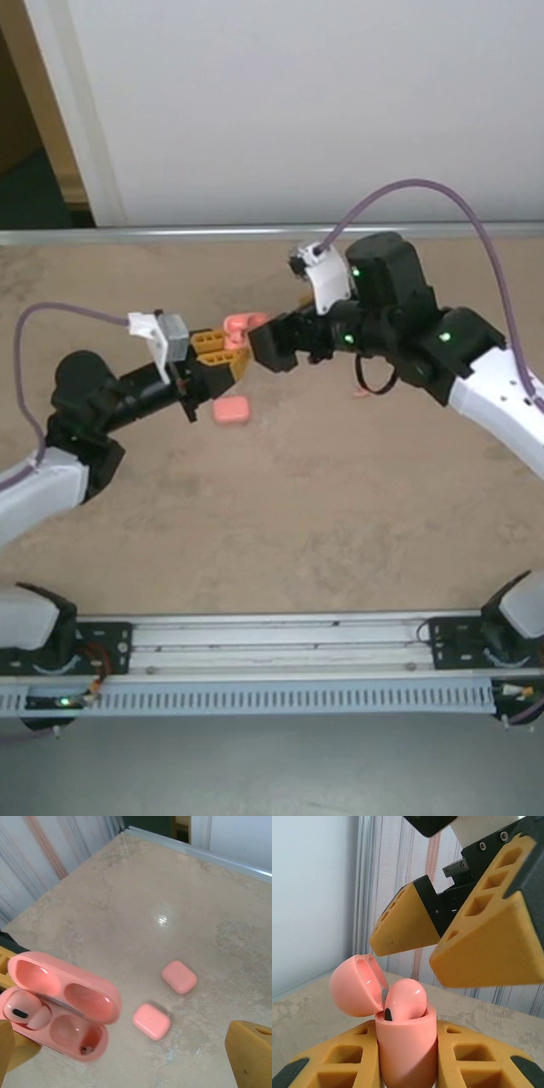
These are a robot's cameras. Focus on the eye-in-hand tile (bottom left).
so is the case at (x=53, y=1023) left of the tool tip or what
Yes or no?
Yes.
